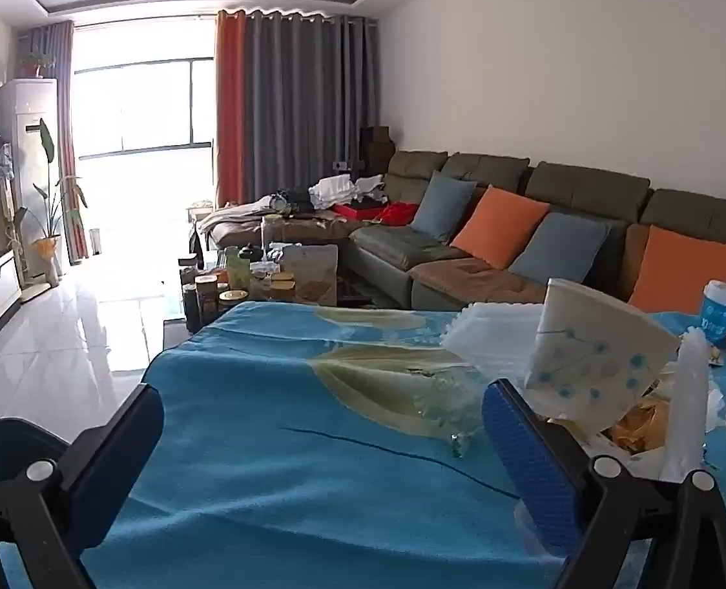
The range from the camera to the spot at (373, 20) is 3.42m.
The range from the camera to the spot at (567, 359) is 0.23m.
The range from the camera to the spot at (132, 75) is 2.88m.
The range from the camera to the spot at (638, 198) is 1.45m.
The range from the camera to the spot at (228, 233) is 2.29m.
